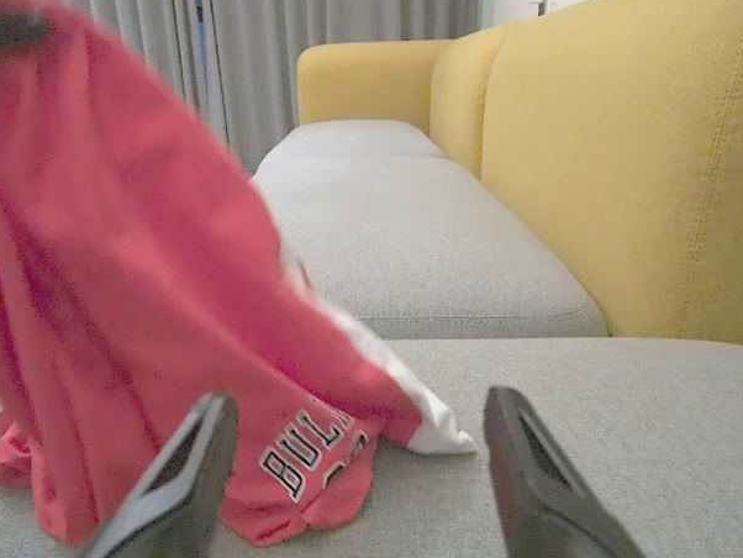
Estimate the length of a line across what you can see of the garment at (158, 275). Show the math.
Actual size ≈ 13.2 cm
Opposite edges: (4, 408), (255, 193)
Size in pixels = √((255 - 4)² + (408 - 193)²) = 330 px
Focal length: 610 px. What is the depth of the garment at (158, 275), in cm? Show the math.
Distance from the camera = focal length × actual size / size in pixels = 610 × 13.2 / 330 = 24.4 cm
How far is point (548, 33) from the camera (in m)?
1.07
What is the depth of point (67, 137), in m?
0.22
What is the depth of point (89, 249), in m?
0.23
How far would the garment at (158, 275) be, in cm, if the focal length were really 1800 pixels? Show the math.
Distance from the camera = focal length × actual size / size in pixels = 1800 × 13.2 / 330 = 72.0 cm
